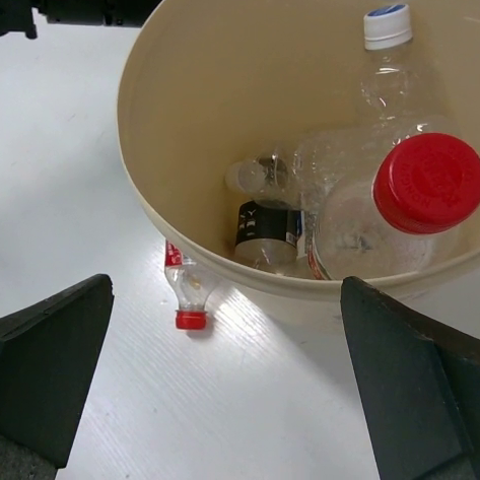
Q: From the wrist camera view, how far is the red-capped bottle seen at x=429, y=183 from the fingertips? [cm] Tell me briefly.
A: I estimate 7.8 cm.
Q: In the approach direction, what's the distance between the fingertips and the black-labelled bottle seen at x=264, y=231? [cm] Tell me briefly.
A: 15.7 cm more.
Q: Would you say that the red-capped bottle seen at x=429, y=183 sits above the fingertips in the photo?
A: Yes.
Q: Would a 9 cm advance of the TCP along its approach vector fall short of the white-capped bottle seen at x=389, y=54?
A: yes
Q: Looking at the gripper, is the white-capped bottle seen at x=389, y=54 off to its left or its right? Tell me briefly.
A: right
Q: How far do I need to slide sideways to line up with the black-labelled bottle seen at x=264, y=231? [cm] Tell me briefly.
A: Maybe 2.7 cm to the right.
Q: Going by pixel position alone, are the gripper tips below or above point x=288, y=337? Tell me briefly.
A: The gripper tips appear above point x=288, y=337 in the 2D image.
